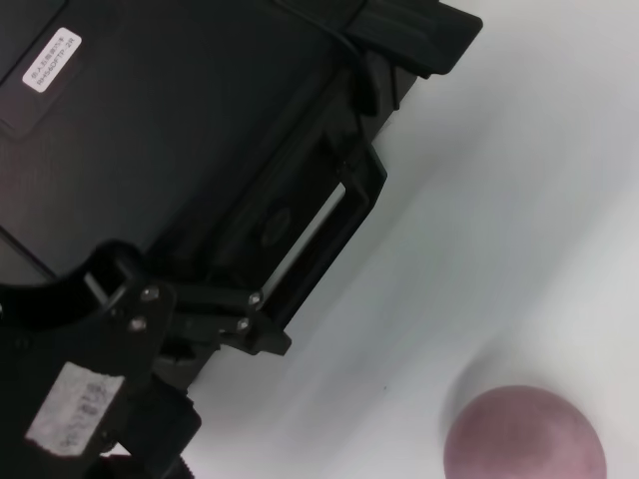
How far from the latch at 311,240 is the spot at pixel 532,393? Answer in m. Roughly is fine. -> I get 0.12 m.
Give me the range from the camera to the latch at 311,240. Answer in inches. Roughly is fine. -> About 12 in from the camera.
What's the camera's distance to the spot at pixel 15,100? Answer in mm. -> Depth: 254 mm.
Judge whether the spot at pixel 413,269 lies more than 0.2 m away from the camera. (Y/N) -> Y
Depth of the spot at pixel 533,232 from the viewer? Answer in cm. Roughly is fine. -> Depth: 31 cm.
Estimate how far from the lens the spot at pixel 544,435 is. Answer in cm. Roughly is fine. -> About 24 cm.
